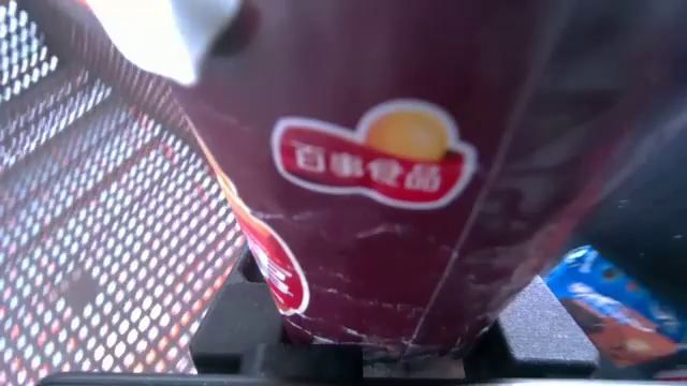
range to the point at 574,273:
472 millimeters.
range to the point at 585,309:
435 millimeters.
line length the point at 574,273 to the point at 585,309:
53 millimeters.
